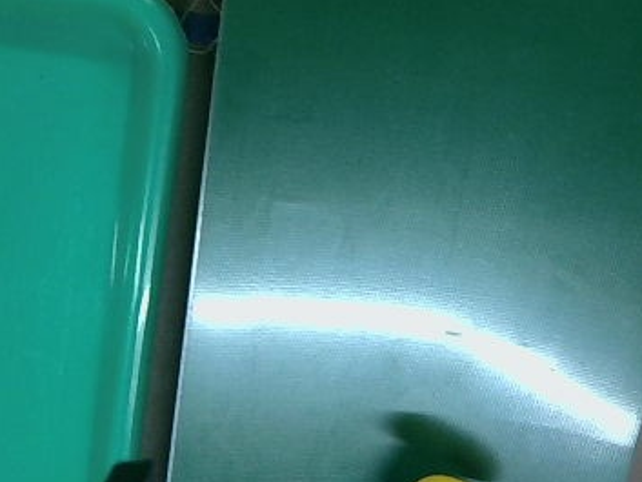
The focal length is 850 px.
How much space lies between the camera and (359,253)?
0.827ft

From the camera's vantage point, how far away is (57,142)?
0.30 metres

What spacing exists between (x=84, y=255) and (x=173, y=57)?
90mm

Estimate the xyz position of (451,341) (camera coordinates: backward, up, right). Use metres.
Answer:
(-0.262, -0.031, 0.040)

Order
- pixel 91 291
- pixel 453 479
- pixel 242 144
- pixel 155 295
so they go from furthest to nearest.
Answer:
pixel 91 291 → pixel 155 295 → pixel 453 479 → pixel 242 144

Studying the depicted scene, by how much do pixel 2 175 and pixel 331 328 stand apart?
0.14 meters

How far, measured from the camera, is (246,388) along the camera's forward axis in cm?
26.7

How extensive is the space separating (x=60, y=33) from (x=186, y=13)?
0.04m

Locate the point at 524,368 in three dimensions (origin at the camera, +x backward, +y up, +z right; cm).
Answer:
(-26.6, -3.9, 6.3)

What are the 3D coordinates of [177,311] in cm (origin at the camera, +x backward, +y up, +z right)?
(-32.8, -2.7, -5.5)

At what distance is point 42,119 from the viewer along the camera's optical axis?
0.30m

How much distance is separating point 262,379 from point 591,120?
0.412ft

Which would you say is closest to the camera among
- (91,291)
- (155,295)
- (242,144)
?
(242,144)

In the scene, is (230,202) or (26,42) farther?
(26,42)

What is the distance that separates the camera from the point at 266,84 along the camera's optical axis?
0.23 metres

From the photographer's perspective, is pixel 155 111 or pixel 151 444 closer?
pixel 155 111

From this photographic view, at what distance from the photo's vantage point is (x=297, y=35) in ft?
0.75

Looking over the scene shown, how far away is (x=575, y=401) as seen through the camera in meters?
0.27

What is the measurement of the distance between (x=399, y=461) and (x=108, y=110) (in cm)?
15.7

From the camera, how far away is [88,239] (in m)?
0.32

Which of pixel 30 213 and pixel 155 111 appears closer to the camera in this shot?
pixel 155 111

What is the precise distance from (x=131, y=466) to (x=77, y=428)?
8.39 inches

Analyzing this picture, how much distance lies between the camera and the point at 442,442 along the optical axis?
27.5 cm
